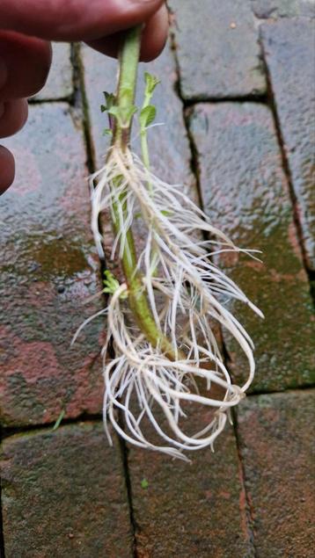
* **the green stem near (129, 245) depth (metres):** 0.270
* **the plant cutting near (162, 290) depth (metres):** 0.279
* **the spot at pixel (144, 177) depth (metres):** 0.261
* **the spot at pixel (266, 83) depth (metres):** 0.415
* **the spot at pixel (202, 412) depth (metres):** 0.360
